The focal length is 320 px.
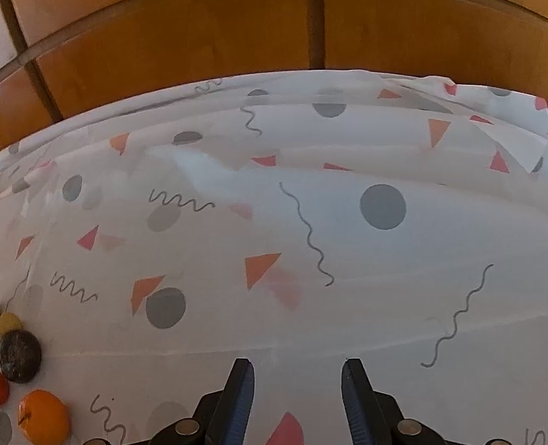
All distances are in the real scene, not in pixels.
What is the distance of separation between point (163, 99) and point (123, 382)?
321 mm

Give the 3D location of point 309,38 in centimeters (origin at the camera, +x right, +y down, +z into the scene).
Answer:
(3.6, -22.0, 32.3)

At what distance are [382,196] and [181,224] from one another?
0.494 ft

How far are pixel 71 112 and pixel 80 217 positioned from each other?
0.723ft

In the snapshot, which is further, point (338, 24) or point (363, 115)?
point (338, 24)

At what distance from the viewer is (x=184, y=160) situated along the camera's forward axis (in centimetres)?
27.1

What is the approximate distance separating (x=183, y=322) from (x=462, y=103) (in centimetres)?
33.9

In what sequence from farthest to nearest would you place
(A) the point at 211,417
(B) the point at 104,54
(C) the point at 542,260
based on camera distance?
(B) the point at 104,54 > (C) the point at 542,260 > (A) the point at 211,417

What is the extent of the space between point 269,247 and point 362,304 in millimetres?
74

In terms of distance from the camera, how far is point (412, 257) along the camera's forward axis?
188 millimetres

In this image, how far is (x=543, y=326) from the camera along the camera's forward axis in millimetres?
146

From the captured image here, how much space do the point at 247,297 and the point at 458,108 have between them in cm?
28.1

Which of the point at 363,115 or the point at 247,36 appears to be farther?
the point at 247,36

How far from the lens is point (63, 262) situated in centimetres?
23.3

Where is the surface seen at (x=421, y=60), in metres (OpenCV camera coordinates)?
(0.175, -0.213, 0.326)

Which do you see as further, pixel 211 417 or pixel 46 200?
pixel 46 200

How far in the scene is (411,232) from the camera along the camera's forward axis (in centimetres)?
18.7

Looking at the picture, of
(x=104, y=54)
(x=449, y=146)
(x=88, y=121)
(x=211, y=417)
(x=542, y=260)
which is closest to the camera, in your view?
(x=211, y=417)

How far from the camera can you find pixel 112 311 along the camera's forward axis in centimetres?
19.6

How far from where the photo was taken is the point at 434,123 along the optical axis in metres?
0.256

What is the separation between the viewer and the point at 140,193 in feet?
0.888

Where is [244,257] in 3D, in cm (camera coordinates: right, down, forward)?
(-2.0, 2.4, 21.2)

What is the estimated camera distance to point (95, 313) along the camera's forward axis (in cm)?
19.6
